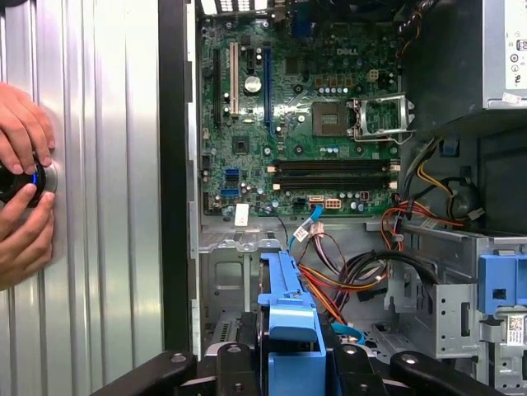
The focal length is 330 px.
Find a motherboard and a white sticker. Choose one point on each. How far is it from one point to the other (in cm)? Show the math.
Motherboard: pixel (284, 86), depth ≈ 39.9 cm
White sticker: pixel (242, 208), depth ≈ 34.5 cm
Difference across the image ≈ 15.6 cm
Depth difference = 39.9 − 34.5 = 5.4 cm
Straight-line distance = √(difference across the image² + depth difference²) = √(15.6² + 5.4²) = 16.5 cm
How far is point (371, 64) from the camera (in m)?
0.399
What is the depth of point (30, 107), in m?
0.391
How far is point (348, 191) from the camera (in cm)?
40.3
